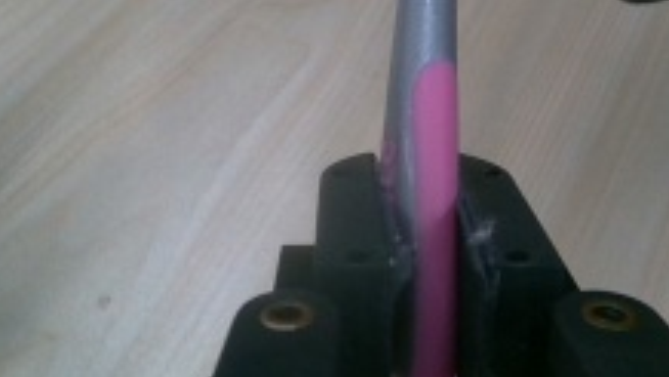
Question: Determine whether the point at <32, 280> or the toothbrush at <431, 108> is closer to the camera.
Answer: The toothbrush at <431, 108>

Question: What's the distance to the point at <145, 133> from the camera position? No need to be exact.
Answer: Approximately 20 cm

Question: The point at <492, 130> is how far from the point at <32, 280>? No need to be exact.
Answer: Approximately 14 cm

Question: Could you estimate how far the point at <409, 271> is from the camera? No need to be exact.
Answer: Approximately 8 cm

Question: Distance from camera to the point at <578, 26>: does it exceed 50 cm? Reply YES or NO.
Answer: NO

Question: depth of the point at <204, 7>
No need to be exact.
Answer: Approximately 22 cm

